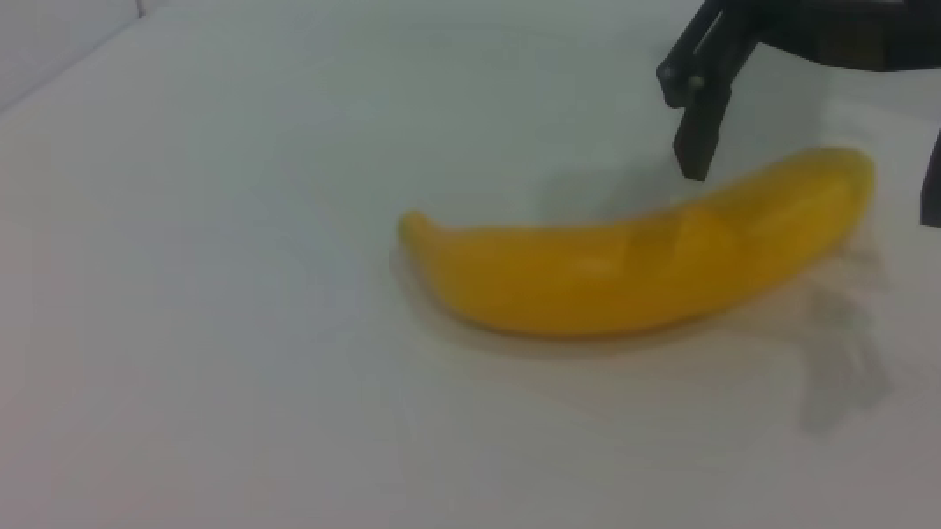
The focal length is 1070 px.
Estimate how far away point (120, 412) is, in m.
0.358
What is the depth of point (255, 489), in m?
0.324
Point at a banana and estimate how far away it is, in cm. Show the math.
Location: (618, 275)
Opposite edges: (430, 287), (860, 220)
Span in the image = √((860 - 430)² + (287 - 220)²) = 435 px
Physical span ≈ 15.9 cm
Depth = focal length · physical span / span in the image = 1070 · 15.9 / 435 = 39.1 cm
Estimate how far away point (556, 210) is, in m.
0.437
